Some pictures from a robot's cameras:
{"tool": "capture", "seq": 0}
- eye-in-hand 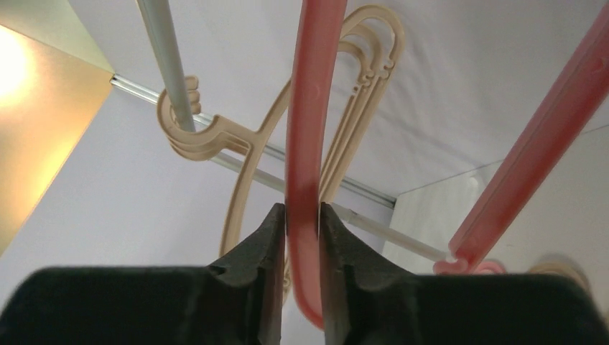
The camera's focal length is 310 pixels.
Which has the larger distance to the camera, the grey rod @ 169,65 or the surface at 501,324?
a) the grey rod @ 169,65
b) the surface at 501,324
a

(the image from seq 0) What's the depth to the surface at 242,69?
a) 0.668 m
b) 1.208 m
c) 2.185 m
a

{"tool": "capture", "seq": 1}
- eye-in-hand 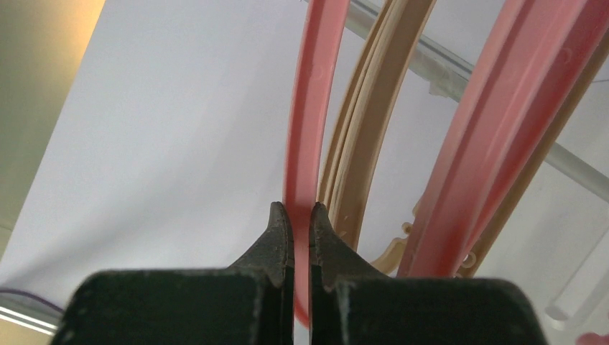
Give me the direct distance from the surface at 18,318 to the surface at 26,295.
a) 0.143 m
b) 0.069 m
b

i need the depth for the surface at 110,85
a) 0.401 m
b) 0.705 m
b

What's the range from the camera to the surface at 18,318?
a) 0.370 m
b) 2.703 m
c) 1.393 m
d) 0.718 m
d

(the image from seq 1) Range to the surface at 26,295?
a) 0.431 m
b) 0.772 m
b

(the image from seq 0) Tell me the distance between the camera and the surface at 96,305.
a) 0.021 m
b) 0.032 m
b

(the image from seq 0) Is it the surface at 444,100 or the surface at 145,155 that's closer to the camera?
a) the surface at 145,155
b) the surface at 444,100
b

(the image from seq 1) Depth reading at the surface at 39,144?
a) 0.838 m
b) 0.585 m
a

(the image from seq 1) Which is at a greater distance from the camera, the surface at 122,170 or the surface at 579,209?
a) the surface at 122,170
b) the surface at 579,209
a

